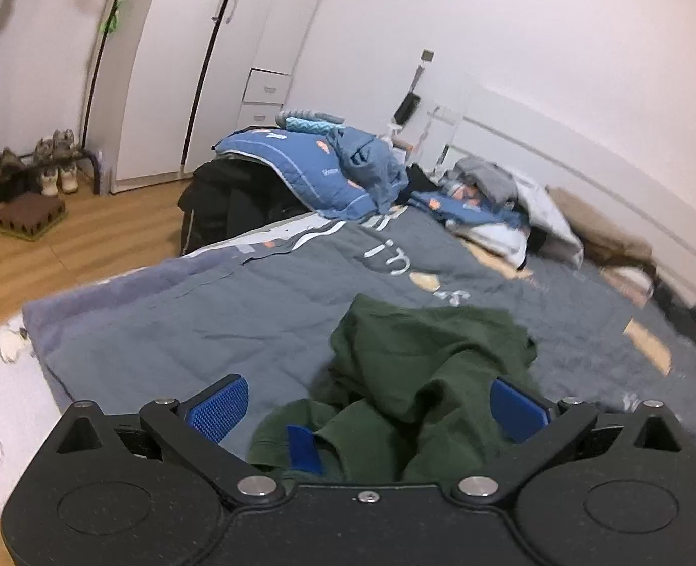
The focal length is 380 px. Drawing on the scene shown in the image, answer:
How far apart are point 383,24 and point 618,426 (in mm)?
2313

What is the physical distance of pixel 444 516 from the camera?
0.173ft

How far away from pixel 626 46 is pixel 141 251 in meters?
2.456

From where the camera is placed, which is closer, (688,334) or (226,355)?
(226,355)

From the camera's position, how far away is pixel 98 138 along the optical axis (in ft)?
4.854

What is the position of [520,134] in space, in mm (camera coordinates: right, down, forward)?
(846, -740, 1614)

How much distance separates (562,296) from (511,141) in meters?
1.075

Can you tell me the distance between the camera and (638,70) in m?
1.219

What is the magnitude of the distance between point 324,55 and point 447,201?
61.17 inches

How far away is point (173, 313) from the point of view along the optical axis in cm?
41.6

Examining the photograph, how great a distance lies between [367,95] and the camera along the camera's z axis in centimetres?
201.2

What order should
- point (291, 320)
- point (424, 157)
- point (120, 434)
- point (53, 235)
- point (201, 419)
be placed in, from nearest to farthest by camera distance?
1. point (120, 434)
2. point (201, 419)
3. point (291, 320)
4. point (53, 235)
5. point (424, 157)

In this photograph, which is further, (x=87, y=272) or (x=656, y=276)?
(x=656, y=276)

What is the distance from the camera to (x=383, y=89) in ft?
6.418

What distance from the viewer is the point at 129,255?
1275mm

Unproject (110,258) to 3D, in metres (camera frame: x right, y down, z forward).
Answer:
(-0.905, -0.091, 1.217)

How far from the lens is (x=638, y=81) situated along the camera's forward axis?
1.243 metres

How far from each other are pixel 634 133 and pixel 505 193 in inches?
42.73

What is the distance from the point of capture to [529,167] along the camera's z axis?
1637 mm

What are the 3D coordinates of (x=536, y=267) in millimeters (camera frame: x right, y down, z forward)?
(567, -48, 1036)

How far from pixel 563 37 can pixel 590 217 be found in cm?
97.5

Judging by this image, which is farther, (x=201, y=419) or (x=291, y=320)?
(x=291, y=320)

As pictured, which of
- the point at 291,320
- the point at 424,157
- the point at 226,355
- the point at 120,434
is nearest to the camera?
the point at 120,434
